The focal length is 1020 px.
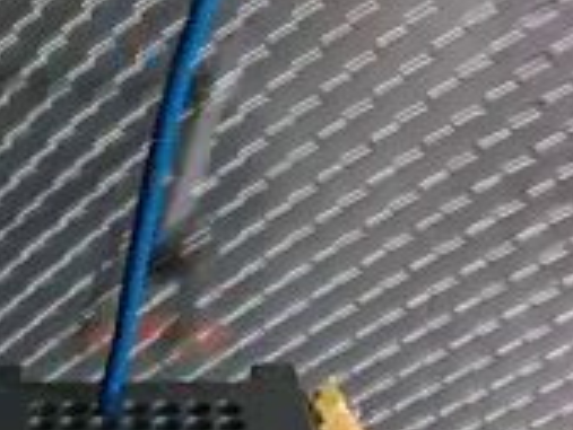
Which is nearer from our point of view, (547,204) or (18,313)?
(547,204)

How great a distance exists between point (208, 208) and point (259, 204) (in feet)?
0.072

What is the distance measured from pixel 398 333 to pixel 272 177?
9.5cm

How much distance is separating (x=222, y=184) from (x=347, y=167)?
0.170 ft

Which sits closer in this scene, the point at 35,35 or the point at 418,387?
the point at 35,35

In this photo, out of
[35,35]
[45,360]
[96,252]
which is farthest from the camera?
[45,360]

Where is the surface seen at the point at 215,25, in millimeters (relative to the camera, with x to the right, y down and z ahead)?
(-27, -72, 394)

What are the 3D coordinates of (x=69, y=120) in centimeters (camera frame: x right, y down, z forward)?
(-9.0, -4.0, 42.0)

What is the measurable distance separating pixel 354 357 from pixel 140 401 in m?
0.355

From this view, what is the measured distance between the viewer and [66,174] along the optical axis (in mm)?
434

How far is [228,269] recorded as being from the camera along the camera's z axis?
0.453 meters

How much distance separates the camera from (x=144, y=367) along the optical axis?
19.17 inches

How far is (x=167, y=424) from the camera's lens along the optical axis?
0.119 metres

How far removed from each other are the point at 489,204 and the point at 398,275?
0.049 m

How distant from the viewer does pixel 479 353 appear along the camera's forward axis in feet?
1.527

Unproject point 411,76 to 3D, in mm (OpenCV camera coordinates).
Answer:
(46, -51, 400)

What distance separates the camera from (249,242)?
0.445m

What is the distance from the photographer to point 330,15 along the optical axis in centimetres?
38.9

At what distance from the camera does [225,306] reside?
18.25 inches

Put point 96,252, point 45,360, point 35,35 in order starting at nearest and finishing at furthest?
1. point 35,35
2. point 96,252
3. point 45,360

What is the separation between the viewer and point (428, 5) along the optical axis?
15.15 inches

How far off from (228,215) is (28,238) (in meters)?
0.094
